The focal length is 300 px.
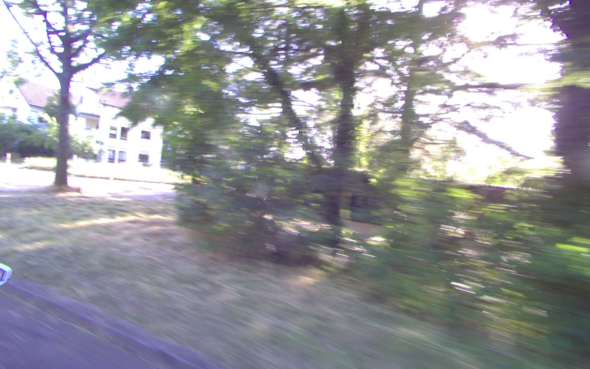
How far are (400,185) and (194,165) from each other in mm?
3890

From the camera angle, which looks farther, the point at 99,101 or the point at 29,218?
the point at 99,101

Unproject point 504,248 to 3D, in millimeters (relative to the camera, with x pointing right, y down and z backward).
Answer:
(2427, 623, -3535)

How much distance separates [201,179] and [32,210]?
16.9 ft

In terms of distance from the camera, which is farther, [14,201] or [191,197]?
[14,201]

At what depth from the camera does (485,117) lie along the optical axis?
289cm

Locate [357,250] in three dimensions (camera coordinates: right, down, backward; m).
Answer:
(1.14, 1.04, -5.65)

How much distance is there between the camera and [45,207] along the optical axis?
7.40m

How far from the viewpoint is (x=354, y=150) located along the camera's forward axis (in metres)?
5.79

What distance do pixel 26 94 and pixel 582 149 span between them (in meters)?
56.2

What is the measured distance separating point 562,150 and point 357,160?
10.2 ft

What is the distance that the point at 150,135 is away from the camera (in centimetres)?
3989

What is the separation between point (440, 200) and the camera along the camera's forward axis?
3.61 m

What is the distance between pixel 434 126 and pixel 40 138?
3711cm

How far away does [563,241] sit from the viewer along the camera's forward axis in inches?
118

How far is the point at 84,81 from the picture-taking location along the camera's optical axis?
40.7 ft

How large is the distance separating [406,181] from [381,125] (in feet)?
2.99

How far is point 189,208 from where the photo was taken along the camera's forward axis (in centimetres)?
459

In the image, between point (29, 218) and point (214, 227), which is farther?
point (29, 218)

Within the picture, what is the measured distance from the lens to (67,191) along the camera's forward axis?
9460 millimetres

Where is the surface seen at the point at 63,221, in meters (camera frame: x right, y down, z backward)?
(-4.67, 0.56, -6.08)

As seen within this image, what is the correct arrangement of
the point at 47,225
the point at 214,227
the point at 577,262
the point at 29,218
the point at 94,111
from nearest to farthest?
the point at 577,262
the point at 214,227
the point at 47,225
the point at 29,218
the point at 94,111

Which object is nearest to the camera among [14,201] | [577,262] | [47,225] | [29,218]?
[577,262]
